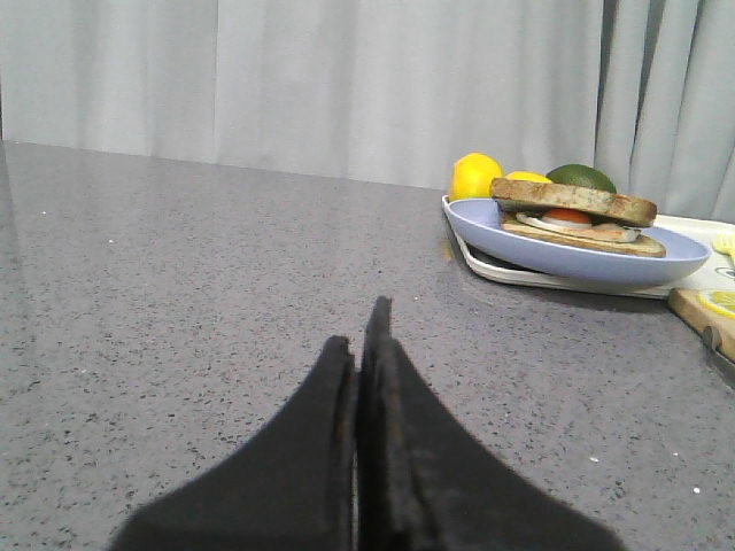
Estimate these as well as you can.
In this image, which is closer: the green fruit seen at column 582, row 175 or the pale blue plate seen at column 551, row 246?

pale blue plate

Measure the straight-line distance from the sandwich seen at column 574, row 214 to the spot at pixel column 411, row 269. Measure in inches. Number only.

6.1

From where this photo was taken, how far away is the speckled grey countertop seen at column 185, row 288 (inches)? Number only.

15.5

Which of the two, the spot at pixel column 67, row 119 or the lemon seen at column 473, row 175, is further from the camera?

spot at pixel column 67, row 119

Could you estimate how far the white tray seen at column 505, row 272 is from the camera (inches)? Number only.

17.9

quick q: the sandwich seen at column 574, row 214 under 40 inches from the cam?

yes

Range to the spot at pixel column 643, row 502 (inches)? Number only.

9.5

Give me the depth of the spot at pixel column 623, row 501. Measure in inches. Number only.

9.4

